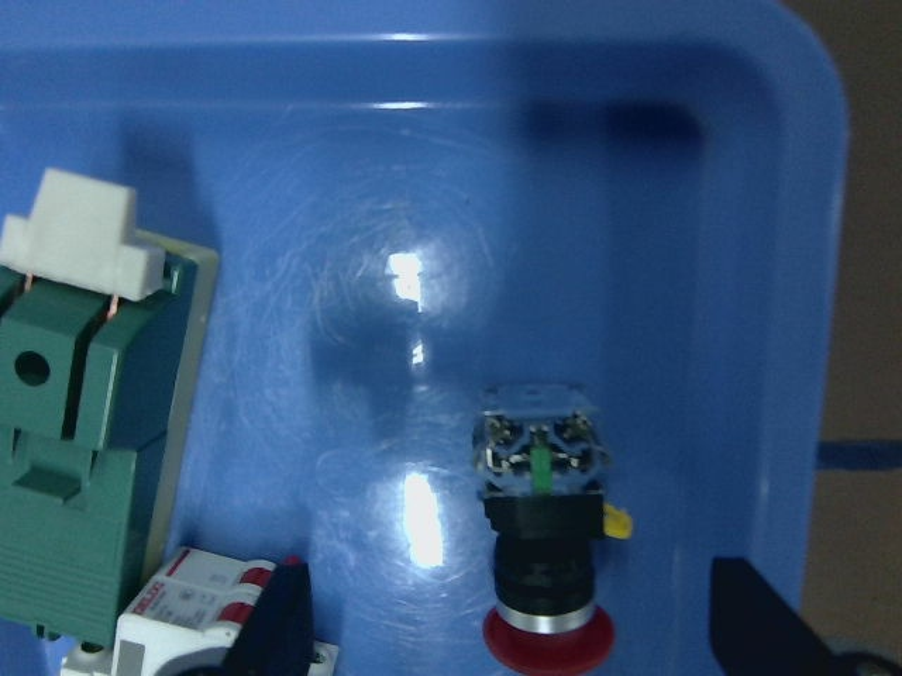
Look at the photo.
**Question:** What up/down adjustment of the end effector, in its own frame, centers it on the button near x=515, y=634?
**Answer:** down 0.7 inches

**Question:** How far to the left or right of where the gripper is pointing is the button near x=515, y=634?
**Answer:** right 0.1 inches

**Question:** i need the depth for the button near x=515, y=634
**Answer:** ~6.5 inches

